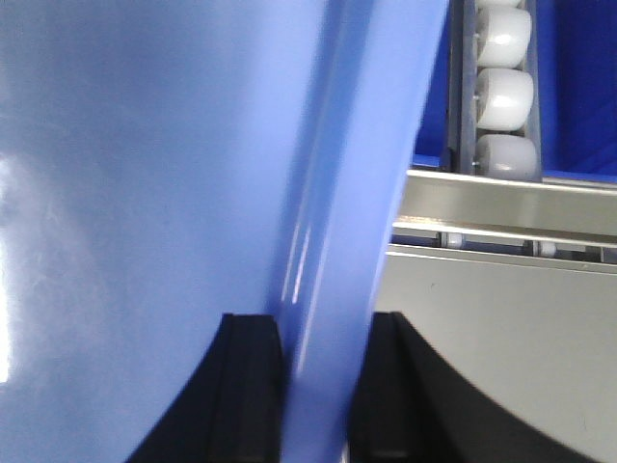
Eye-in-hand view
the spot at (37,62) distance from lens (cm): 16
the spot at (370,293) / the spot at (197,228) distance (cm): 8
closer to viewer the spot at (186,59) vs the spot at (370,293): spot at (370,293)
the spot at (376,110) depth value (cm): 10
direct distance the spot at (37,62)–the spot at (376,110) (cm): 12
more distant of the spot at (197,228) / the spot at (210,387): spot at (197,228)
depth reading for the spot at (402,363) (cm): 9
